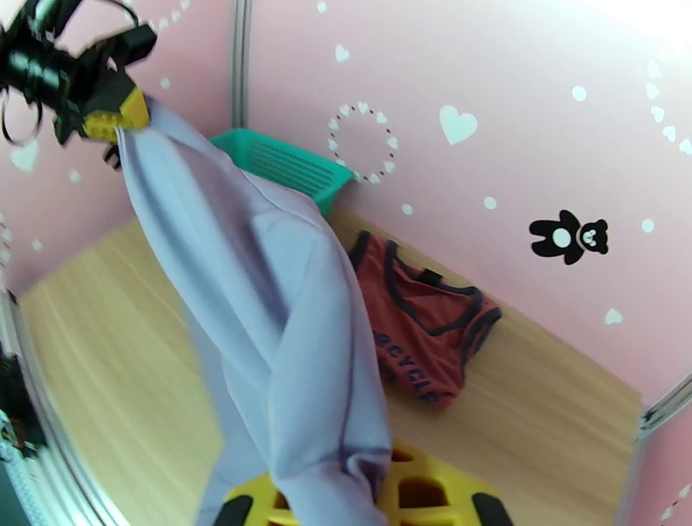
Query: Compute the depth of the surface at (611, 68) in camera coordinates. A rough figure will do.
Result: Along the camera's viewing axis, the surface at (611, 68) is 34 cm out.
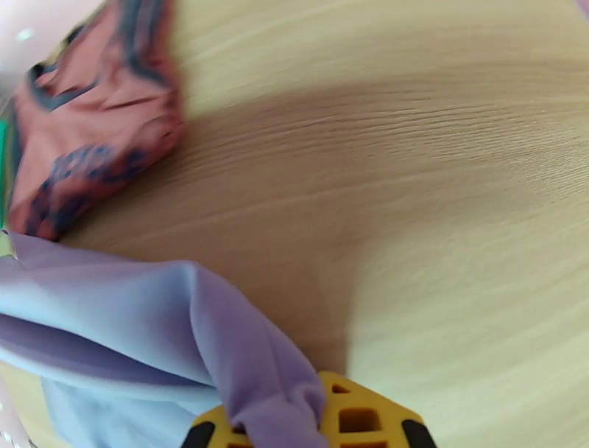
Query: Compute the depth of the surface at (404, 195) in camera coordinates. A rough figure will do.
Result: Along the camera's viewing axis, the surface at (404, 195) is 16 cm out.
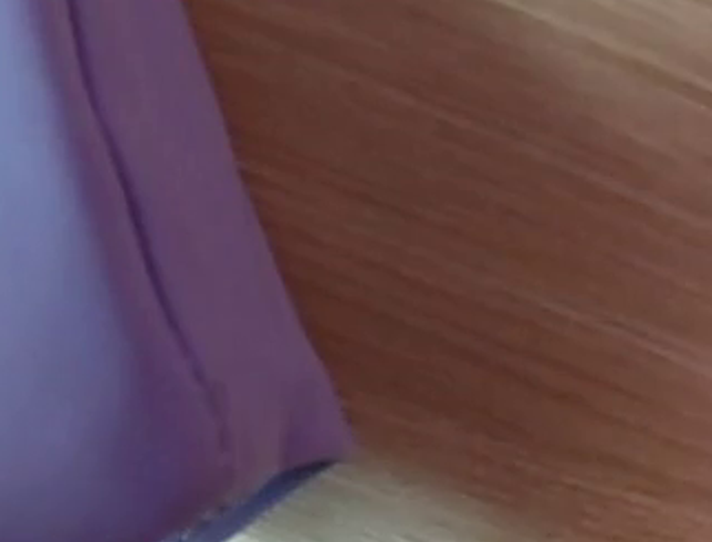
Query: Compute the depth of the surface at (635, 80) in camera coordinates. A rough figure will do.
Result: Along the camera's viewing axis, the surface at (635, 80) is 10 cm out.
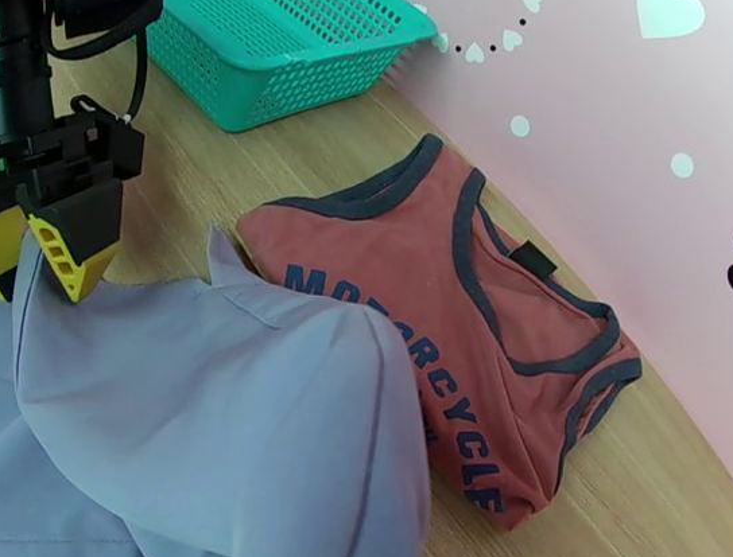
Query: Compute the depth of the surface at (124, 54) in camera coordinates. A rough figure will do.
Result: Along the camera's viewing axis, the surface at (124, 54) is 51 cm out.
